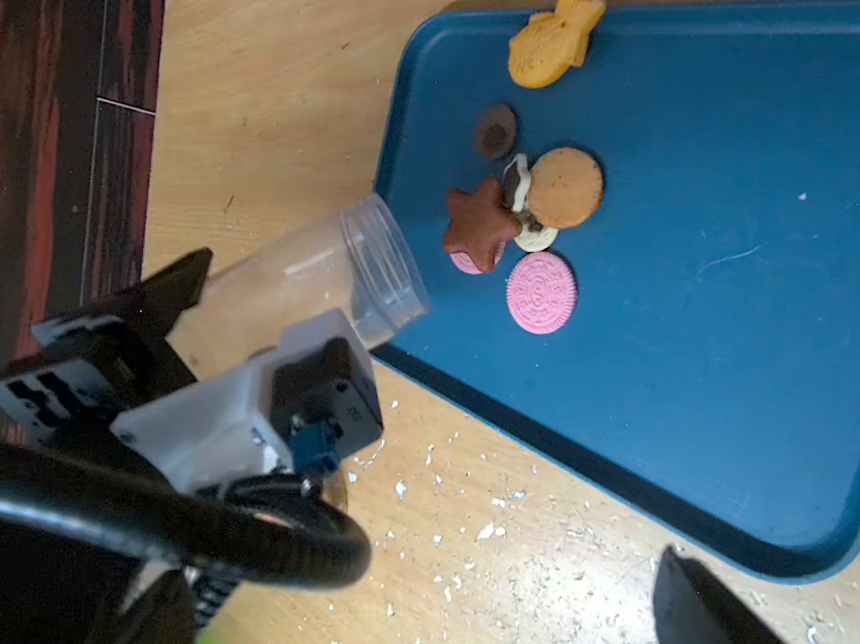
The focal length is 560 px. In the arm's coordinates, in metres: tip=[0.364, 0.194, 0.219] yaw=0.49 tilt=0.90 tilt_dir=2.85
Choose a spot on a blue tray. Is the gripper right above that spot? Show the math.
Blue tray: pixel (780, 297)
Spot straight below the gripper: (737, 443)
Offset right in the image ~ 0.020 m
Offset up in the image ~ 0.059 m
Image right, in the arm's axes = (cos(yaw), sin(yaw)) = (cos(0.49), sin(0.49)) = (0.882, 0.471)
Image up, in the arm's axes = (-sin(yaw), cos(yaw)) = (-0.471, 0.882)
Move = offset right * image right + offset up * image up = 0.020 * (0.882, 0.471) + 0.059 * (-0.471, 0.882) = (-0.010, 0.061) m
New position = tip + move = (0.364, 0.194) + (-0.010, 0.061) = (0.354, 0.255) m
Length of the move = sqrt((-0.010)**2 + 0.061**2) = 0.062 m
Lined up (within 0.02 m)? 0.062 >= 0.02, so no
